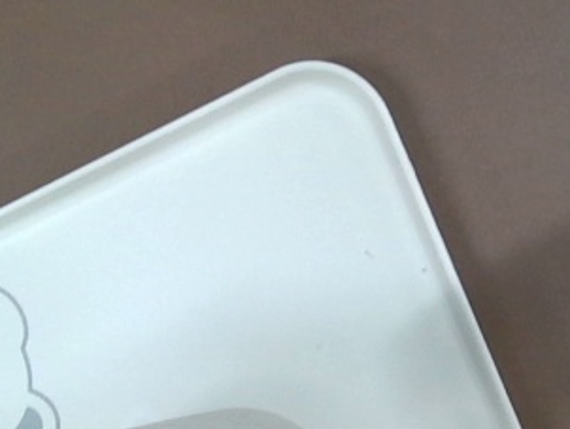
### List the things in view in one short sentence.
A white tray with a grey outlined design and a grey shape on it sits on a brown surface.

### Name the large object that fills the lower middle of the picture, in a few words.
A white tray with raised edges.

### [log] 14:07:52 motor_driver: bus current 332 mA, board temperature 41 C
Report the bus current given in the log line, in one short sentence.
The bus current is 332 mA.

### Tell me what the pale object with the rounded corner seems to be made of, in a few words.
Smooth plastic, by its look.

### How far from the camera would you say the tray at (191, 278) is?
approx. 0.315 m

